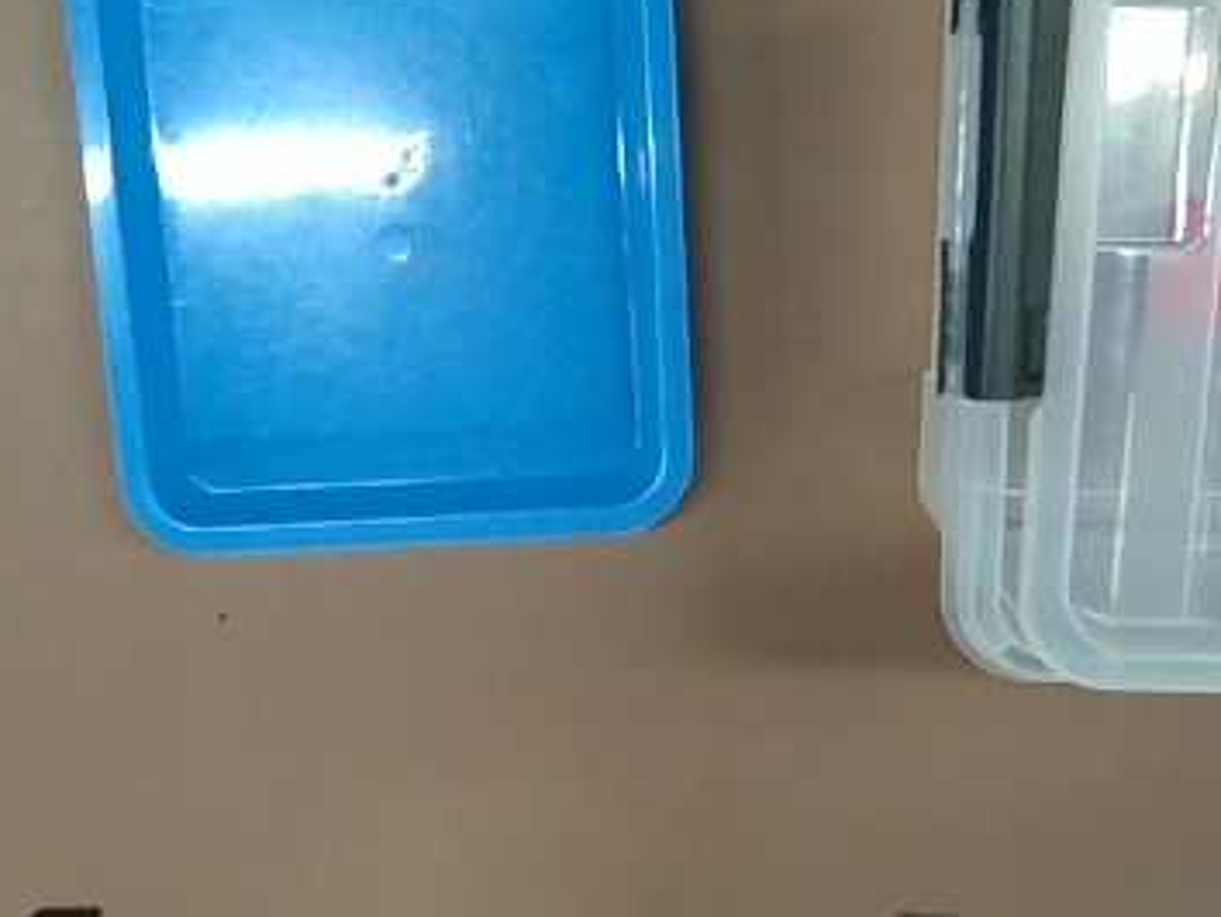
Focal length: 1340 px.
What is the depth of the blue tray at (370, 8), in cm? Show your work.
True size ~ 26.4 cm
Edges: (89, 181), (677, 141)
Apparent size = sqrt((677 - 89)**2 + (181 - 141)**2) = 589 px
Distance from the camera = focal length * true size / apparent size = 1340 * 26.4 / 589 = 60.1 cm
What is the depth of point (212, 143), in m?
0.615
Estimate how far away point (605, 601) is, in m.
0.653
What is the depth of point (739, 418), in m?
0.637
